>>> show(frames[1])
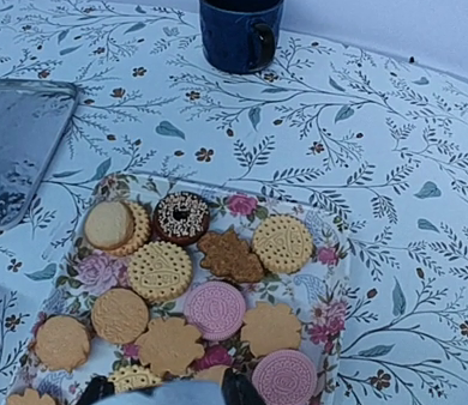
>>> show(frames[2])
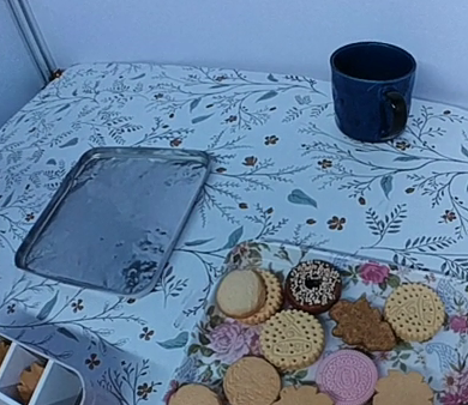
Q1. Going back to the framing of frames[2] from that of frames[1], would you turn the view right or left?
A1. Left

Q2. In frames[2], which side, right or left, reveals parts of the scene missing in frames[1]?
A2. Left

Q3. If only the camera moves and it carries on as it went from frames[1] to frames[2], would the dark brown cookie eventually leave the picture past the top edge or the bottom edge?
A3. The bottom edge

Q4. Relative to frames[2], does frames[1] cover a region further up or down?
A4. Down

